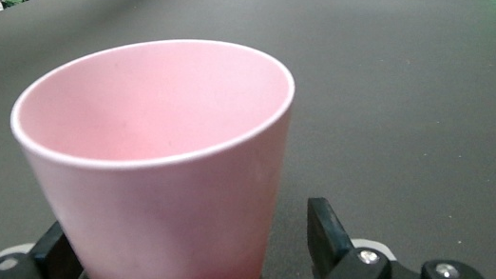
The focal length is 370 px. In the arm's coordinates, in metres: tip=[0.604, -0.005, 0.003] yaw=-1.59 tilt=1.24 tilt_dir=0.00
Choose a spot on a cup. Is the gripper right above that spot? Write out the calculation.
Cup: pixel (156, 166)
Going straight down, the gripper lands at: (203, 224)
Offset right in the picture ≈ 0.000 m
Offset up in the picture ≈ -0.066 m, after correcting for the viewing angle (in raw pixels, the point is above the landing spot)
Picture right, in the arm's axes = (cos(yaw), sin(yaw)) = (cos(-1.59), sin(-1.59)) = (-0.019, -1.000)
Picture up, in the arm's axes = (-sin(yaw), cos(yaw)) = (1.000, -0.019)
Move = offset right * picture right + offset up * picture up = 0.000 * (-0.019, -1.000) + (-0.066) * (1.000, -0.019) = (-0.066, 0.001) m
Goal = tip + move = (0.604, -0.005) + (-0.066, 0.001) = (0.538, -0.004) m
Distance to move = sqrt((-0.066)^2 + 0.001^2) = 0.066 m
Lined up (within 0.02 m)? 0.066 >= 0.02, so no
